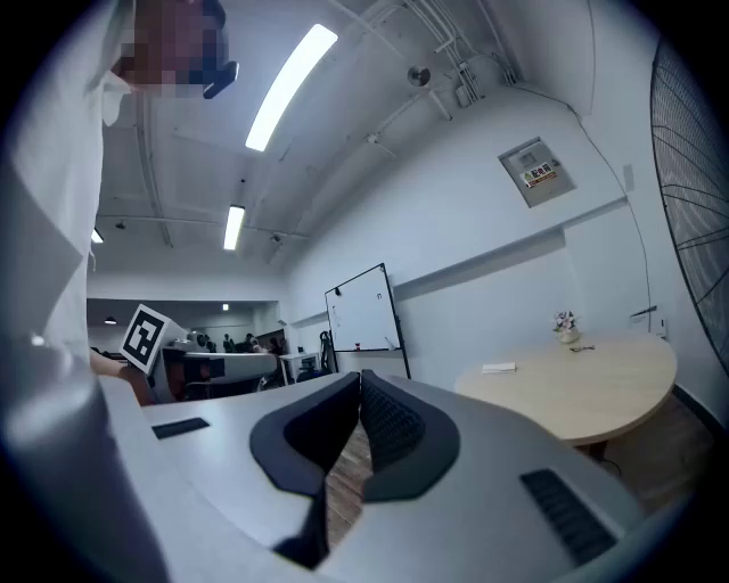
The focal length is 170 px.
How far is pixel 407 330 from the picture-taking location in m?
1.933

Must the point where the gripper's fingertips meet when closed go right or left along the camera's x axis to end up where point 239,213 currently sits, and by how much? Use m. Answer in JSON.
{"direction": "left", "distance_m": 1.807}

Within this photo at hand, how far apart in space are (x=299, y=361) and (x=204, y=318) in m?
4.265

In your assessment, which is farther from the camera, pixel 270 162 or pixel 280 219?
pixel 280 219

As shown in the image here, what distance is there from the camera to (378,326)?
1847 millimetres

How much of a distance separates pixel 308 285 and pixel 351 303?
1.669m

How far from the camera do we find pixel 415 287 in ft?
6.148

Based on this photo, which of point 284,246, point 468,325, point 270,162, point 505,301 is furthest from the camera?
point 284,246

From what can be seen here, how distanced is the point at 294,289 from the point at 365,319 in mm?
2720

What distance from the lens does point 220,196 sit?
2262 mm

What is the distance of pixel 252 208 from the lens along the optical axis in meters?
2.751

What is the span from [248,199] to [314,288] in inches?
81.42

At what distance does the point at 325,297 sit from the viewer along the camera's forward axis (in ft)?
9.761

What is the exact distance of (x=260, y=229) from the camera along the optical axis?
287.7 centimetres

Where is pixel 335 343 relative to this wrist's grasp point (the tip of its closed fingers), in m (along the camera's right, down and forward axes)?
(-0.416, 0.754, 2.360)

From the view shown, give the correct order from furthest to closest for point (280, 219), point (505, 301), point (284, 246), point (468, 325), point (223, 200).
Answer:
point (284, 246) → point (280, 219) → point (223, 200) → point (468, 325) → point (505, 301)

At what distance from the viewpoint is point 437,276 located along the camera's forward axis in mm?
1683

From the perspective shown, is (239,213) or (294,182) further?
(294,182)

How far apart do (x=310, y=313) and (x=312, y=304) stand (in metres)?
0.223

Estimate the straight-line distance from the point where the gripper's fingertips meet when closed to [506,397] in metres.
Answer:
0.686

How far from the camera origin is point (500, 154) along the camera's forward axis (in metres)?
1.034

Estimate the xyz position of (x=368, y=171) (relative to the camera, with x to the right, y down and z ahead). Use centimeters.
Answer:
(6.5, -169.0, 219.4)

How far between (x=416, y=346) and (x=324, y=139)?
2.828 meters

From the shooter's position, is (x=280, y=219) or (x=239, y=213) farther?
(x=280, y=219)

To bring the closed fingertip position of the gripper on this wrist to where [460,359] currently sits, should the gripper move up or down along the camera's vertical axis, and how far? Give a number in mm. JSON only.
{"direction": "down", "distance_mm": 627}

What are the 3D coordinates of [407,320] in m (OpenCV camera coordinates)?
(0.499, 0.366, 1.936)

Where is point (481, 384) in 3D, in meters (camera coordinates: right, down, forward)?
(0.510, 0.415, 0.608)
